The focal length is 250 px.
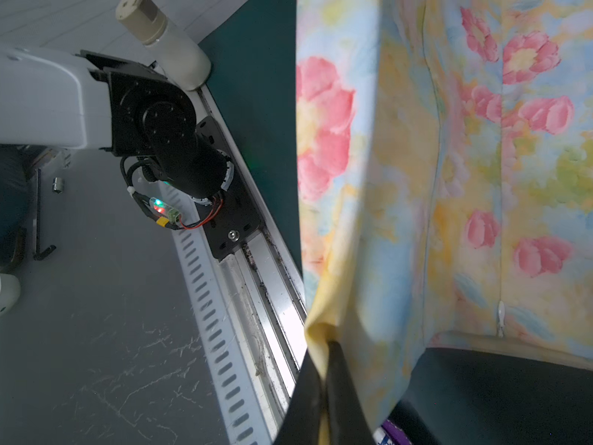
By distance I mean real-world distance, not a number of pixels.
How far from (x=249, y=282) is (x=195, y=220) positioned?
116mm

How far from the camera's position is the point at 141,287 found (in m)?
0.349

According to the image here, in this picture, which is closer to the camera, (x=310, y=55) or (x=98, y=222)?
(x=310, y=55)

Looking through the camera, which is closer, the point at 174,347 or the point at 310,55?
the point at 310,55

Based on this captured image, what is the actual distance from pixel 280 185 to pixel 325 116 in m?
0.230

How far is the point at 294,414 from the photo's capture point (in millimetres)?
62

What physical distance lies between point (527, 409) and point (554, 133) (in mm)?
196

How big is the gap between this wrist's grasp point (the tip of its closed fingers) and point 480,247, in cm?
15.9

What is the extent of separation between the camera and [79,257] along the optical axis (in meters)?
0.423

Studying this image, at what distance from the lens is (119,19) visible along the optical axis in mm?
340

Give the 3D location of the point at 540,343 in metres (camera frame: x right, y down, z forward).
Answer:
(0.176, 0.082, 0.165)

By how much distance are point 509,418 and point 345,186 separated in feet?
0.700

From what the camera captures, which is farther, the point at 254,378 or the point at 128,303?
the point at 128,303

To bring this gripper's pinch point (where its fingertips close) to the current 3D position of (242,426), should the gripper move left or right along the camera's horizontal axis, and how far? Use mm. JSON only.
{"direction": "left", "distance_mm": 57}

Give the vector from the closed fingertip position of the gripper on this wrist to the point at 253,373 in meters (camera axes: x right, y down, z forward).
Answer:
(-0.049, 0.090, 0.159)

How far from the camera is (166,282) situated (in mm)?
334

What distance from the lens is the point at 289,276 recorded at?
27.2 centimetres

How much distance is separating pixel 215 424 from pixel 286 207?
0.215m

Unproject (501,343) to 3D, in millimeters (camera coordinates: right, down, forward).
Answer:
(155, 86, 176)

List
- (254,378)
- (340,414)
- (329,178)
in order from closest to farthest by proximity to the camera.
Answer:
(340,414)
(329,178)
(254,378)

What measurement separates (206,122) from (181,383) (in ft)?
1.030

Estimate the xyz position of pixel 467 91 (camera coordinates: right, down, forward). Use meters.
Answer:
(0.141, -0.101, 0.190)

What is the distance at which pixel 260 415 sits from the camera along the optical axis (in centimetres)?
23.9

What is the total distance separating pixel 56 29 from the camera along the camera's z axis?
1.362 feet

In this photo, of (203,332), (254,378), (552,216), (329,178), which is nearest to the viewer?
(329,178)

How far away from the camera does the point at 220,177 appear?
0.308 metres

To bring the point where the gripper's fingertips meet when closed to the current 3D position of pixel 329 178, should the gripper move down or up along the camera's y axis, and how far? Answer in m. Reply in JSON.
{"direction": "up", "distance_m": 0.062}
